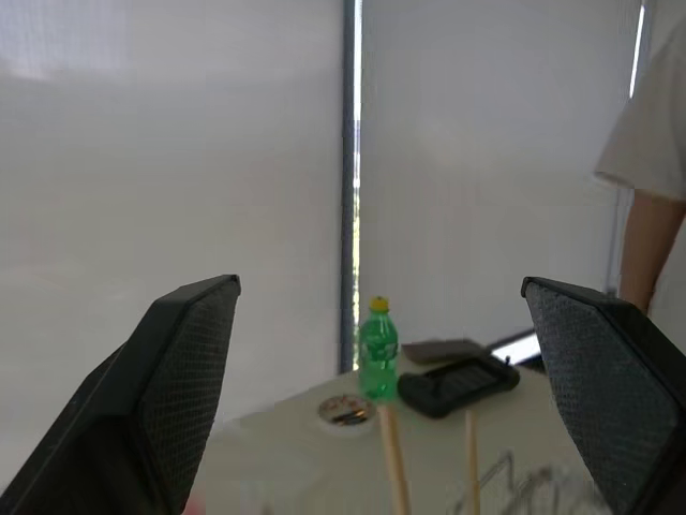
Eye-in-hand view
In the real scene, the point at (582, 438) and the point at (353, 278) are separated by 89.7cm, point to point.
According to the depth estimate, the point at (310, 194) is 87.1cm from the camera.
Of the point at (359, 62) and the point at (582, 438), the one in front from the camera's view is the point at (582, 438).
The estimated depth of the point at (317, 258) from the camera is 91.3cm.
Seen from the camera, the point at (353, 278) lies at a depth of 97.7cm.
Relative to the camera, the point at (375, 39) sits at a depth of 88.4cm.
